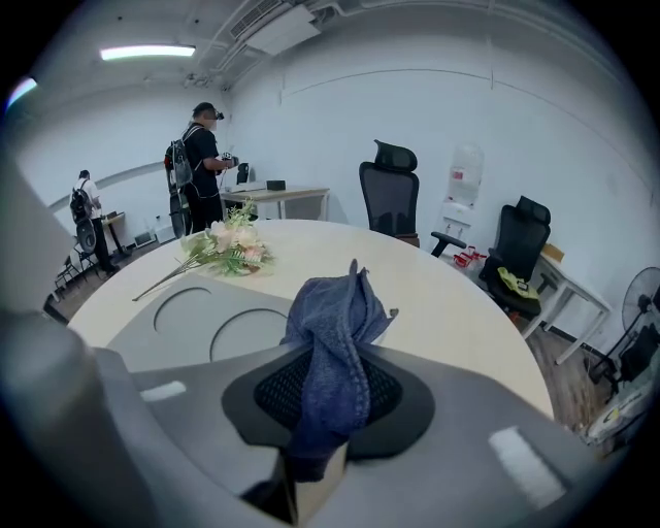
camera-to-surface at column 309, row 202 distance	2.18 metres
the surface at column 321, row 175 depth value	1.91 metres
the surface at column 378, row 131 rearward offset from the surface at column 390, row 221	0.40 metres
